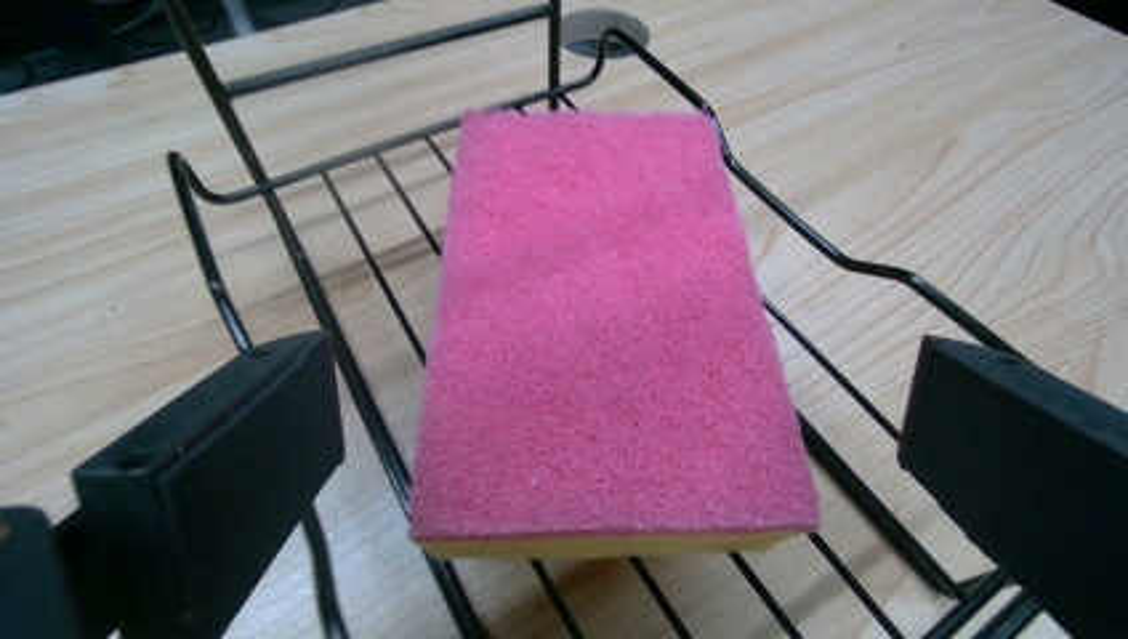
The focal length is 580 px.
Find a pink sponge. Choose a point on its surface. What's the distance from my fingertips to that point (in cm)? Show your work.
Where the fingertips would meet: at (613, 358), depth ≈ 11.4 cm
Pink sponge: at (605, 331), depth ≈ 11.5 cm
Forward = object depth − fingertip depth = 11.5 − 11.4 = 0.1 cm
Right of the fingertips ≈ -0.2 cm
Down from the fingertips ≈ -0.5 cm
Distance = √(forward² + right² + down²) = √(0.1² + (-0.2)² + (-0.5)²) = 0.5 cm
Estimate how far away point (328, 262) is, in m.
0.206
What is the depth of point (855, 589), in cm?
14.7
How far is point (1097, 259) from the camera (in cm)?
21.9
